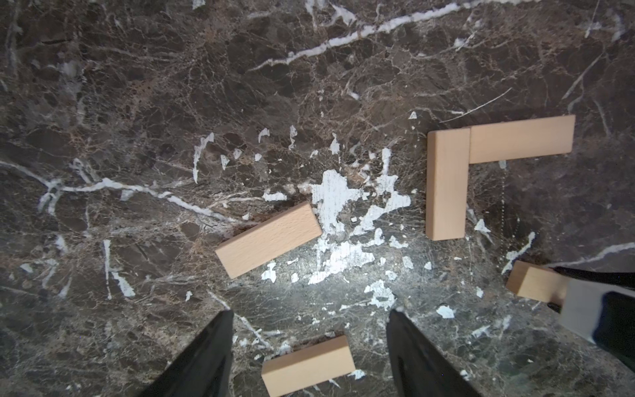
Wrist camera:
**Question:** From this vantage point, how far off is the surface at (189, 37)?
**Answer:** Approximately 172 mm.

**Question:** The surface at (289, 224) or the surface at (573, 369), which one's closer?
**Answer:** The surface at (289, 224).

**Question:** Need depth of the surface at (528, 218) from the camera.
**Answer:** Approximately 213 mm.

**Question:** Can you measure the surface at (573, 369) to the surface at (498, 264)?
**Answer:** Approximately 165 mm.

